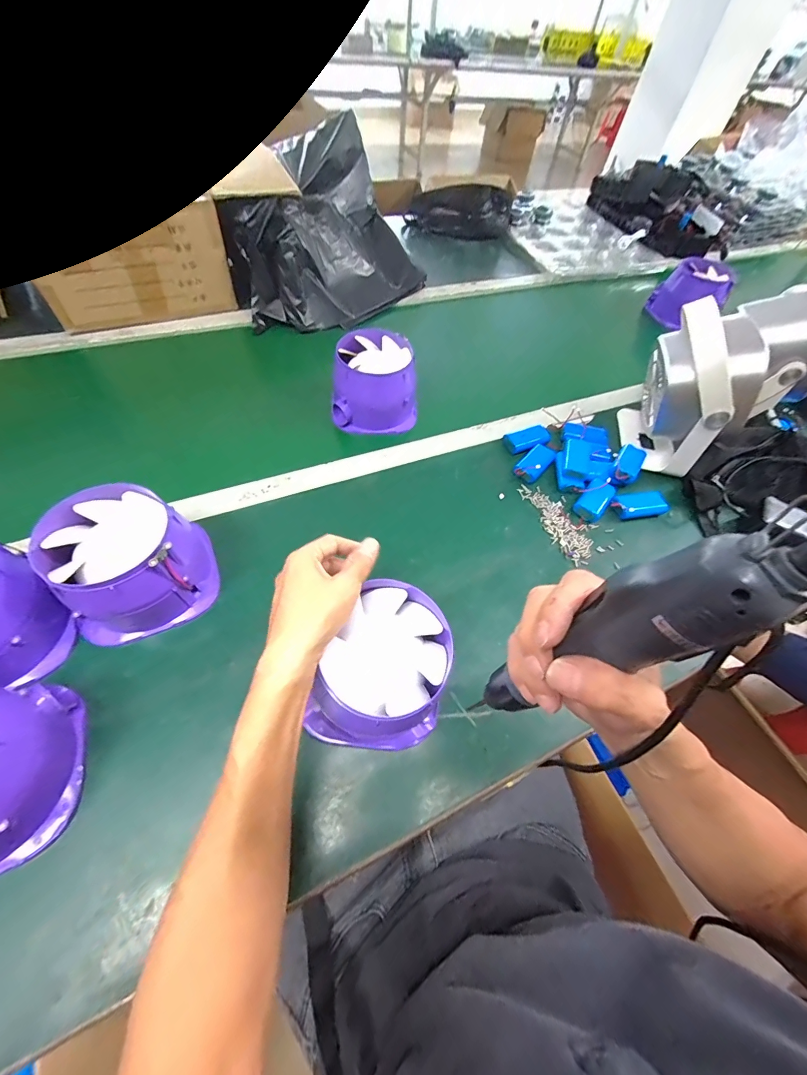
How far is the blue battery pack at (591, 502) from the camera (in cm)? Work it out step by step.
Opposite edges: (609, 482), (582, 518)
Real size ≈ 6.5 cm
Size in pixels = √((609 - 582)² + (518 - 482)²) = 45 px
Focal length ≈ 380 px
Distance = focal length · real size / size in pixels = 380 · 6.5 / 45 = 54.9 cm
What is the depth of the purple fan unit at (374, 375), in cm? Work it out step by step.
Opposite edges: (374, 328), (374, 435)
Real size ≈ 16.8 cm
Size in pixels = 435 - 328 = 107 px
Distance = focal length · real size / size in pixels = 380 · 16.8 / 107 = 59.7 cm
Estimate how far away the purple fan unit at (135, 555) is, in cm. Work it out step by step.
Opposite edges: (77, 492), (175, 627)
Real size ≈ 17.3 cm
Size in pixels = √((175 - 77)² + (627 - 492)²) = 167 px
Distance = focal length · real size / size in pixels = 380 · 17.3 / 167 = 39.4 cm
